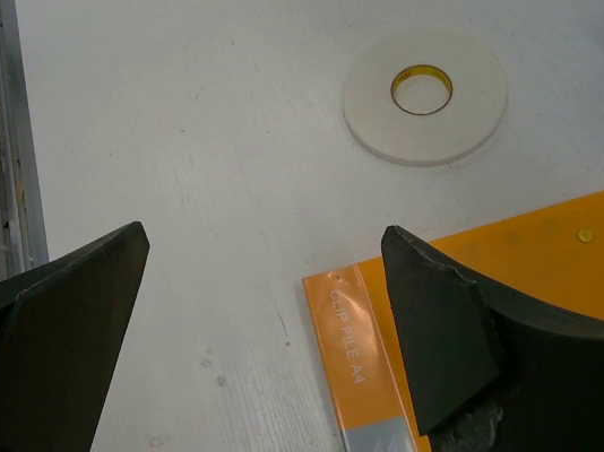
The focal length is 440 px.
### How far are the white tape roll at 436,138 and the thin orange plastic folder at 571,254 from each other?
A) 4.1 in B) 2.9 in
A) 4.1 in

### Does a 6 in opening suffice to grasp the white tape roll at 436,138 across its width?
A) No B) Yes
B) Yes

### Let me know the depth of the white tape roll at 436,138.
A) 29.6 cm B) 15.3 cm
A) 29.6 cm

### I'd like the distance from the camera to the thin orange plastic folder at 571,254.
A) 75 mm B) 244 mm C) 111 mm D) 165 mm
B) 244 mm

